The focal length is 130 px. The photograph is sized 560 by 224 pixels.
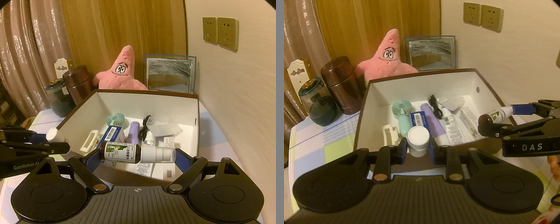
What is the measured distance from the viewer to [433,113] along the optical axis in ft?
1.267

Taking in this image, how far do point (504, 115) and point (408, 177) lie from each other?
174 millimetres

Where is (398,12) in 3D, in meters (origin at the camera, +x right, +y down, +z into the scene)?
(-0.076, -0.370, 0.386)

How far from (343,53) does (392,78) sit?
0.222 meters

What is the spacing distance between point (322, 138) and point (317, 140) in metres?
0.030

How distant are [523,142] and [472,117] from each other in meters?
0.267

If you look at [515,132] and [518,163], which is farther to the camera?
[518,163]

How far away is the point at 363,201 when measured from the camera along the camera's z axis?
0.136 ft

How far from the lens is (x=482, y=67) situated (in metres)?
0.448

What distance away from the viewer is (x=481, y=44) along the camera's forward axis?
398 mm

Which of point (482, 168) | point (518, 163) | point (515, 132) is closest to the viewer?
point (482, 168)

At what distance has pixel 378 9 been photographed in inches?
13.38

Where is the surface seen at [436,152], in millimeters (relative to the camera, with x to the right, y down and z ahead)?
(15, 36, 103)

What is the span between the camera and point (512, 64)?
0.325 meters

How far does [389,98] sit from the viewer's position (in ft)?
1.385

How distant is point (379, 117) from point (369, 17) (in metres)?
0.356

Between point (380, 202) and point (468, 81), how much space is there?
0.431 metres

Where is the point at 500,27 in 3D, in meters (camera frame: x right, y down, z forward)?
(0.266, -0.267, 0.292)

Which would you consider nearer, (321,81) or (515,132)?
(515,132)

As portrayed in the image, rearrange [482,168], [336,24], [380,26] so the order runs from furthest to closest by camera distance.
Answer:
[380,26]
[336,24]
[482,168]

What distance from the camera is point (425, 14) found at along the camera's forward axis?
44.7cm

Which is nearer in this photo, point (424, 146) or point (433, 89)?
point (424, 146)

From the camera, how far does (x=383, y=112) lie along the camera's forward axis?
419mm
